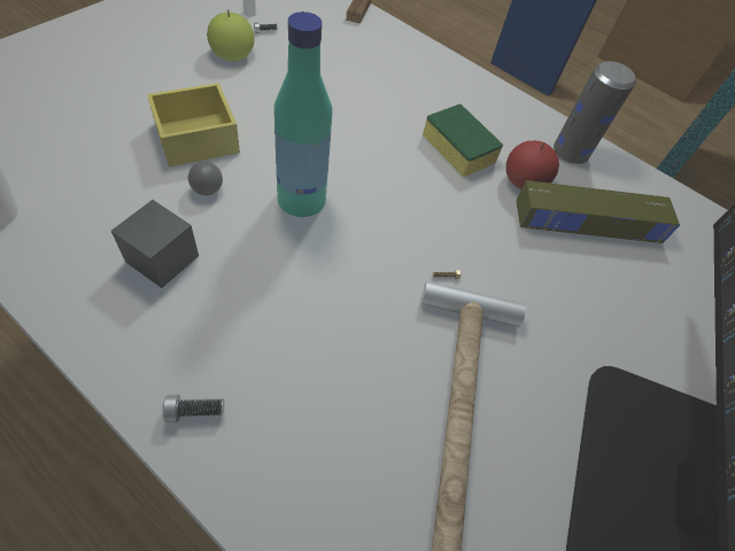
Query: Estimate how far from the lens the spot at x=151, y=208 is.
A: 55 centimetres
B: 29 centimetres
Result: A
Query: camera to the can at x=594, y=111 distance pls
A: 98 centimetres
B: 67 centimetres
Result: B
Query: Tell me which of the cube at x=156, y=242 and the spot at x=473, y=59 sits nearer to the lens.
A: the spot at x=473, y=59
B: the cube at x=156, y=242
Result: B
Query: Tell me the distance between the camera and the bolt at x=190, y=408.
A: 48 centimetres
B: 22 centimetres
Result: A
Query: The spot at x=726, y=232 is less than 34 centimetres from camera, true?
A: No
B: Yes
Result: A
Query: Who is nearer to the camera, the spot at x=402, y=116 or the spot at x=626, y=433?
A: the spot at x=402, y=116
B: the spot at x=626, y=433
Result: B
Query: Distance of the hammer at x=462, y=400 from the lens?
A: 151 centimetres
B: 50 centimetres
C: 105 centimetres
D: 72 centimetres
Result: B
